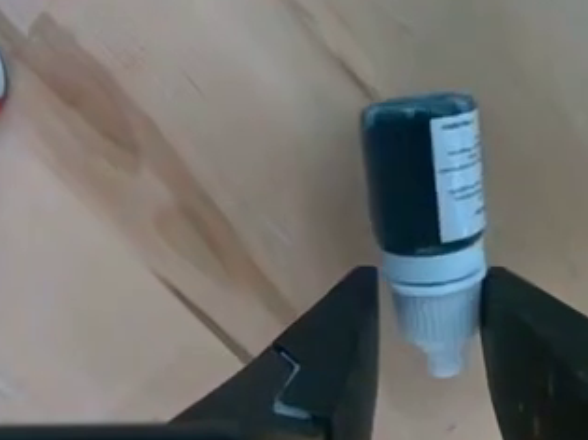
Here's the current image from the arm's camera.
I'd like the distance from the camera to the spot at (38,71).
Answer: about 12.3 cm
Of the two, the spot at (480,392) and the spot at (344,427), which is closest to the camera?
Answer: the spot at (344,427)
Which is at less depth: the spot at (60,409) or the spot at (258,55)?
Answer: the spot at (258,55)
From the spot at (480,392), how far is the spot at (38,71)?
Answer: about 10.6 cm
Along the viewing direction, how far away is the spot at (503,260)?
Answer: about 11.0 cm
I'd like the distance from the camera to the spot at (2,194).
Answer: about 13.2 cm
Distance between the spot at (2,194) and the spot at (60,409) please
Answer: about 4.9 cm
